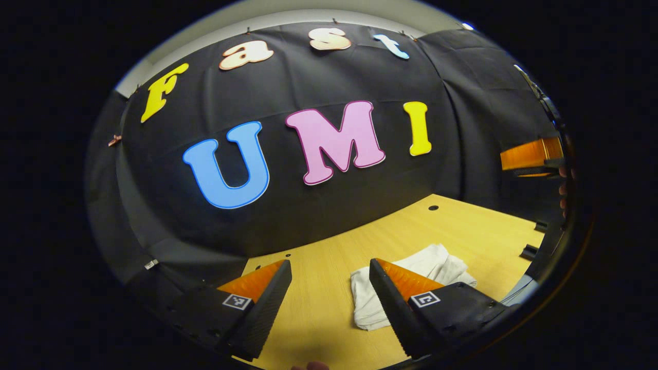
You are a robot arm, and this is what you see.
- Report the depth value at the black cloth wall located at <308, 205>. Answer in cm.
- approximately 62.6 cm
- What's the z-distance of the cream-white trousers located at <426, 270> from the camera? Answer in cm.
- approximately 32.7 cm
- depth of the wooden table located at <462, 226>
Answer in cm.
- approximately 47.1 cm
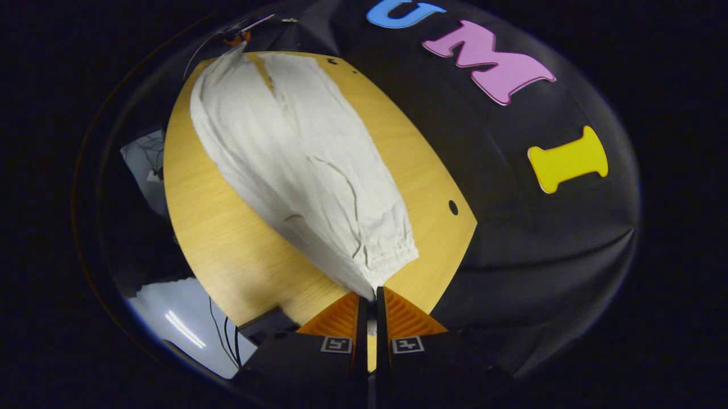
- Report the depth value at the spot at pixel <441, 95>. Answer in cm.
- approximately 47.9 cm
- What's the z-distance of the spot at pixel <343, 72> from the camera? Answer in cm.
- approximately 53.5 cm
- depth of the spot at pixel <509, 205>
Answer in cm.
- approximately 54.3 cm
